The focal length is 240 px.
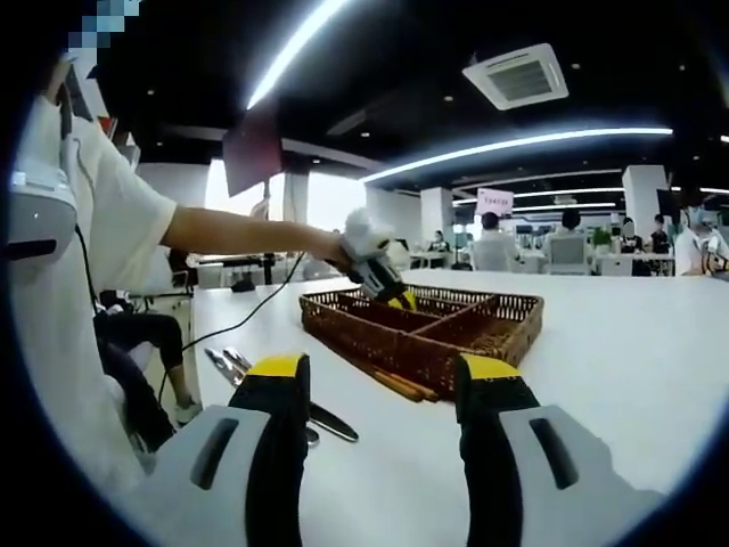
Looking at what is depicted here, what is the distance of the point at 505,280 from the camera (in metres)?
0.84

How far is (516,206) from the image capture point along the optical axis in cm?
467.0

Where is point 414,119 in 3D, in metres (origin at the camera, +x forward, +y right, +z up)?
(3.060, 0.515, 1.908)

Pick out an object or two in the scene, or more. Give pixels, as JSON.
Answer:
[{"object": "tray", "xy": [456, 342]}]

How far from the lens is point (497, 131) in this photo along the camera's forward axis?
9.814 feet

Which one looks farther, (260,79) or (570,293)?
(260,79)

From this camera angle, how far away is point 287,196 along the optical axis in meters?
4.41

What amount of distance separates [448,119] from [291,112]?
2.24 metres

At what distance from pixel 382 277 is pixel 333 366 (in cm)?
19.4

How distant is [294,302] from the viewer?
573 mm

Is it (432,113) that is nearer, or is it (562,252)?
(562,252)

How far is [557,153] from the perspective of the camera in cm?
315.9

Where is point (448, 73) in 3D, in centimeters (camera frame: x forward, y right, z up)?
(198.8, 75.2, 191.9)

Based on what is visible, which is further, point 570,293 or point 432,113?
point 432,113

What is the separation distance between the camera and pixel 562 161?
333.3 centimetres

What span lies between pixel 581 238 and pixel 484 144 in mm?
2357

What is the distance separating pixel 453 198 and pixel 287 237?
5.86 meters

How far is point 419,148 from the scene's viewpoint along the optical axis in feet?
13.23
